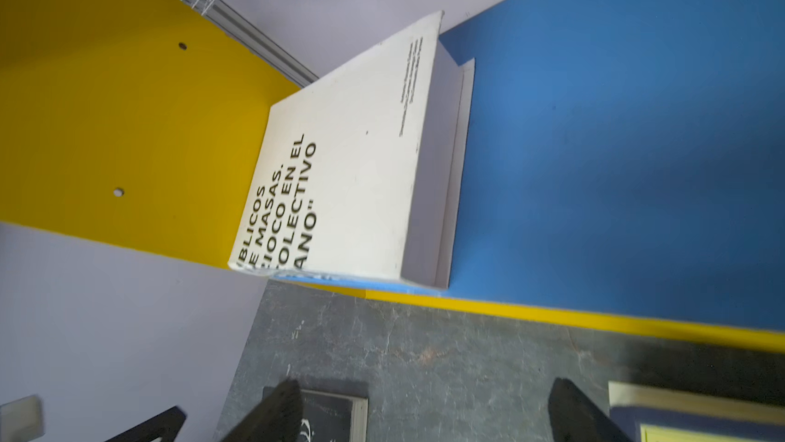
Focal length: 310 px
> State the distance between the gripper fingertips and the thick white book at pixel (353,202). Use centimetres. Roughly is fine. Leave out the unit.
12
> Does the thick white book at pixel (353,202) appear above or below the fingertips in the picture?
above
